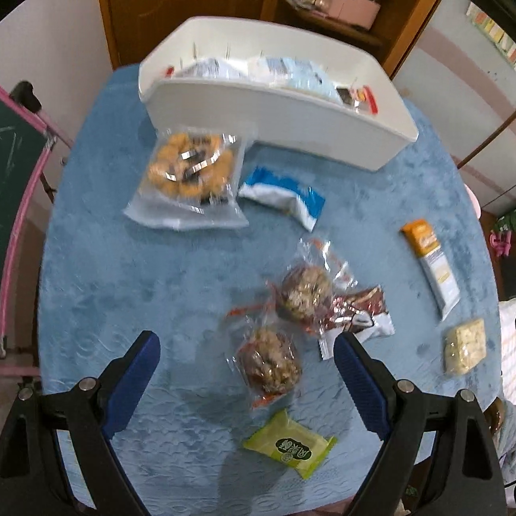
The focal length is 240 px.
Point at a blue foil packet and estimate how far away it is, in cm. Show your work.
Pixel: (280, 192)
Edges: (247, 177), (320, 214)
Apparent span = sqrt((320 - 247)^2 + (214 - 177)^2) = 82 px
True span ≈ 7.9 cm
Distance = focal length * true span / apparent span = 240 * 7.9 / 82 = 23.1 cm
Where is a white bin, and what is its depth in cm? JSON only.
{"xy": [290, 119], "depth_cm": 21.2}
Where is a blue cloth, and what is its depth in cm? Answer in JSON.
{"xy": [114, 278], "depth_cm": 19.9}
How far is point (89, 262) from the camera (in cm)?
20.0
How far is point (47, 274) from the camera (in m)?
0.19
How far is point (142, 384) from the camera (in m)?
0.09
